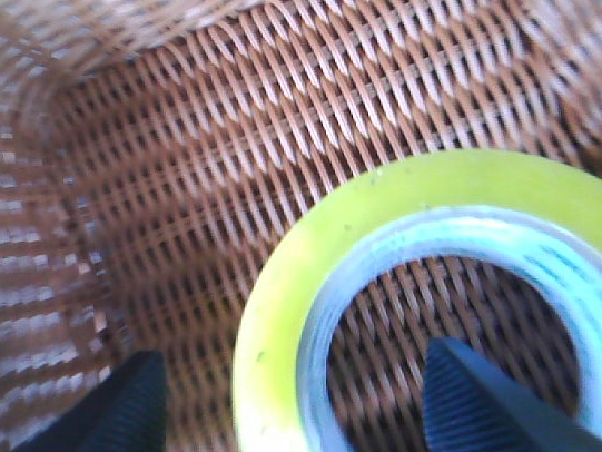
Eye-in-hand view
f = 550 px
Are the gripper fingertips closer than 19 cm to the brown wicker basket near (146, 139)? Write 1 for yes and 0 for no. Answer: 1
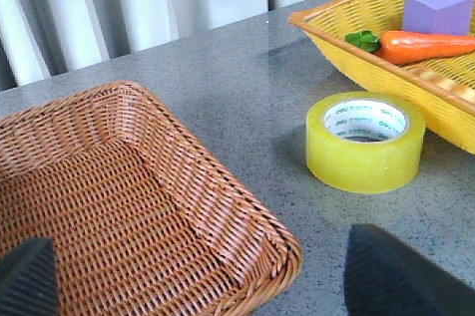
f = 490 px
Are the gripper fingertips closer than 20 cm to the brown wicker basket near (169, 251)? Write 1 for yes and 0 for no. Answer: 0
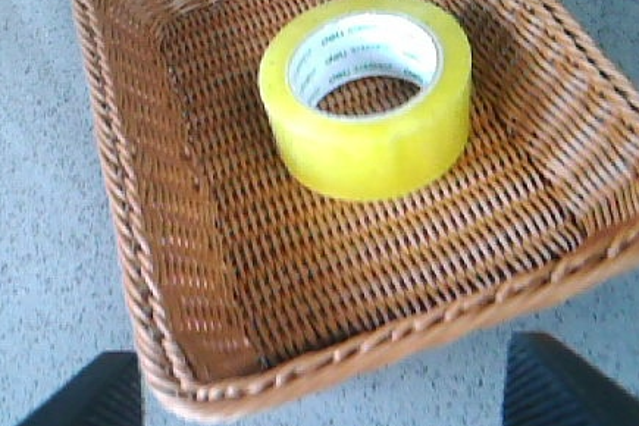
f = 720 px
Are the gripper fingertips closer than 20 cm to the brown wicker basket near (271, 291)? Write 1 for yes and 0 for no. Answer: 0
